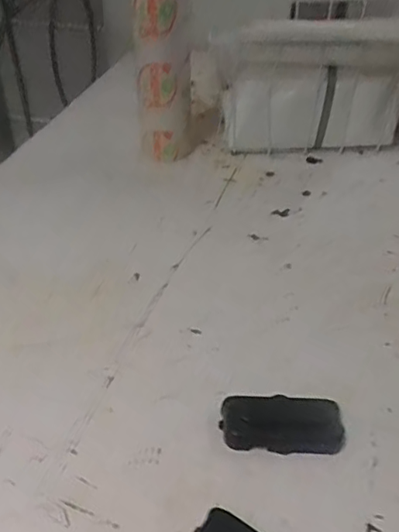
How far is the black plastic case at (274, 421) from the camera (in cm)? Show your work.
Edges: (219, 424), (343, 424)
Actual size ~ 11.6 cm
Size in pixels = 343 - 219 = 124 px
Focal length ~ 570 px
Distance from the camera = focal length * actual size / size in pixels = 570 * 11.6 / 124 = 53.3 cm
